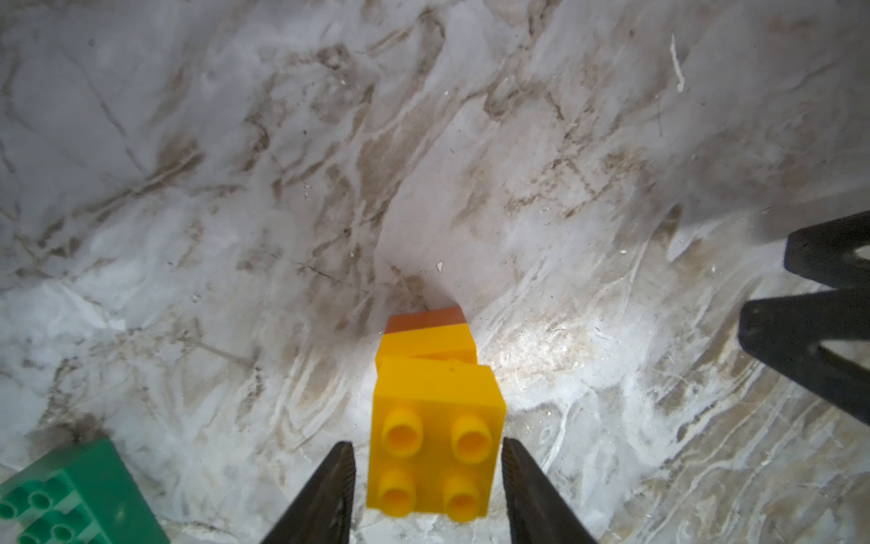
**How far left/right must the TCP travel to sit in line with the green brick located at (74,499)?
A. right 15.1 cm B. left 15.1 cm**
B

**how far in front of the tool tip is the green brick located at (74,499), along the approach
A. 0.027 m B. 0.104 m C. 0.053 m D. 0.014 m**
D

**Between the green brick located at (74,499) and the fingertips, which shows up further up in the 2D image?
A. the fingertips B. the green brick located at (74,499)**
A

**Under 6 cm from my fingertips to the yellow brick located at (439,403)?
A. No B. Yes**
B

